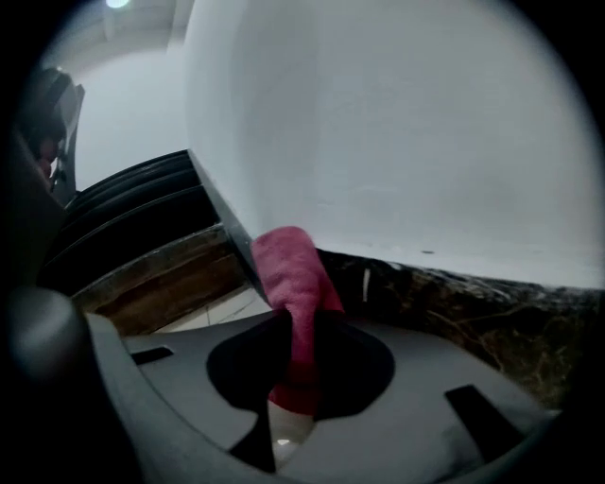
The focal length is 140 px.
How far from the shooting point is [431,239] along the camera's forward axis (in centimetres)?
6.7

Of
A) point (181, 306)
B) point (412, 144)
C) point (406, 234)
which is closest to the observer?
point (412, 144)

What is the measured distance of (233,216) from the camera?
11.61 inches

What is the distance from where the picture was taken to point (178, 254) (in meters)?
0.238

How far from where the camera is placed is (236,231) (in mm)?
270

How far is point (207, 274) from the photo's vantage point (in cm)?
27.3

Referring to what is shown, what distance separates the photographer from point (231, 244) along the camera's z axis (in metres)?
0.293

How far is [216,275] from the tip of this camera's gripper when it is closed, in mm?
263

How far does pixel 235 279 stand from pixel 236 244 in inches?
4.25

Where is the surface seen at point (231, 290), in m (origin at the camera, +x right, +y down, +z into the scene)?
(-0.171, 0.127, 0.301)

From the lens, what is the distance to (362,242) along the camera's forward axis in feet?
0.324

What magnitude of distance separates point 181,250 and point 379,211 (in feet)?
1.140

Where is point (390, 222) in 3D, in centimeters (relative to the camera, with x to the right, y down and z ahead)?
(5.7, -0.9, 8.4)

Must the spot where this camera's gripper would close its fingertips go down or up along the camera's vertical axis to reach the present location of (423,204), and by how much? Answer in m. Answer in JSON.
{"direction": "up", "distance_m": 0.071}

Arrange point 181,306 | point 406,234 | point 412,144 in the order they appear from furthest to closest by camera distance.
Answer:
point 181,306
point 406,234
point 412,144

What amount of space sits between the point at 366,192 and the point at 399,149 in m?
0.034

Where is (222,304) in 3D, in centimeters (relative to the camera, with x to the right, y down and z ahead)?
(-17.4, 14.6, 26.2)

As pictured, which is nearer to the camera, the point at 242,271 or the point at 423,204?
the point at 423,204

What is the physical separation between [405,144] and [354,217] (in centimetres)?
5.7

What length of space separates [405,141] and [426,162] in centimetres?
1.7

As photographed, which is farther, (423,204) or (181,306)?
(181,306)

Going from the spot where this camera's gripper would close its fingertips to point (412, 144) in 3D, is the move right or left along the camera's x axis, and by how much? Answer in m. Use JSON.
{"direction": "right", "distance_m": 0.066}

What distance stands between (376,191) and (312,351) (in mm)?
121

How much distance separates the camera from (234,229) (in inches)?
10.77

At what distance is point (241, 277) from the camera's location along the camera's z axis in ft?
1.036

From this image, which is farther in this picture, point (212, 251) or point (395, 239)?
point (212, 251)

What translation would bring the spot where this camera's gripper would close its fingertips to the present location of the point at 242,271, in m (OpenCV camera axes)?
(-0.139, 0.030, 0.210)
